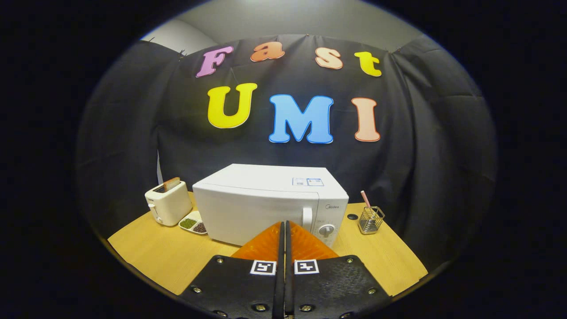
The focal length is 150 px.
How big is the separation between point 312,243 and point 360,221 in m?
0.505

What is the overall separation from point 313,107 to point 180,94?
92.8cm

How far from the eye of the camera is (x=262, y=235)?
11.1cm

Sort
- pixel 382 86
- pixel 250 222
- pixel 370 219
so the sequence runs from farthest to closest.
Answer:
pixel 382 86 > pixel 370 219 > pixel 250 222

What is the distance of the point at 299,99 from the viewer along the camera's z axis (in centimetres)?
69.7

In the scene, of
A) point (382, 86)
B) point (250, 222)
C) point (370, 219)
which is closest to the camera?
point (250, 222)

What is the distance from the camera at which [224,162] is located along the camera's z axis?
779 mm

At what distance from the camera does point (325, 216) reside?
305 millimetres

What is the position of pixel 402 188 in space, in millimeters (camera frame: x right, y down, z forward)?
(643, 149, 615)

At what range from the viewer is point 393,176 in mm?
652

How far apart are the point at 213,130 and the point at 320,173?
0.670 meters

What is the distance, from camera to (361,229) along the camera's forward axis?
438mm

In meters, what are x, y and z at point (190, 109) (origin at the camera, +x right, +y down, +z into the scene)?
(-0.632, -0.415, 0.722)

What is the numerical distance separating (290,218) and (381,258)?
1.139 ft

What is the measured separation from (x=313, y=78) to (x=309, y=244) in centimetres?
86.3

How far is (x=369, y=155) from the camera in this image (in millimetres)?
700

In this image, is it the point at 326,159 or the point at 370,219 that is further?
the point at 326,159

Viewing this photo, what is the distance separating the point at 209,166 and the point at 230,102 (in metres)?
0.456

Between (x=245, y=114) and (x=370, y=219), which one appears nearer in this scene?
(x=370, y=219)

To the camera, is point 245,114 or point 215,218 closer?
point 215,218

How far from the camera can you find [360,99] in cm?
66.1

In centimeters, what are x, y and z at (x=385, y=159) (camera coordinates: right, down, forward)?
(54.5, -3.6, 68.0)

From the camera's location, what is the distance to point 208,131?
0.749 metres
